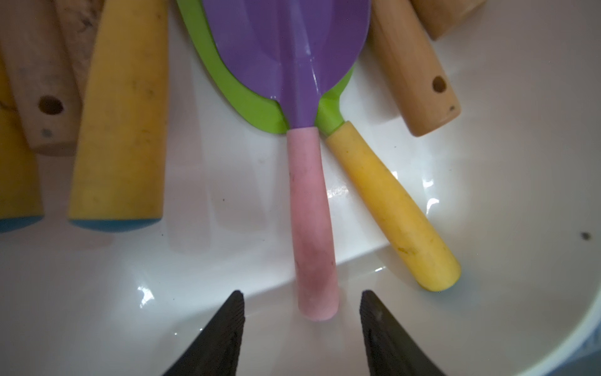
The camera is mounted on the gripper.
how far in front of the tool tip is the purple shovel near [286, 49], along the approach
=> 2.0 inches.
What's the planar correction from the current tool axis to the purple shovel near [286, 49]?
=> 0.3 inches left, then 3.8 inches up.
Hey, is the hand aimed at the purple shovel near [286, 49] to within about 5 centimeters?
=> Nope.
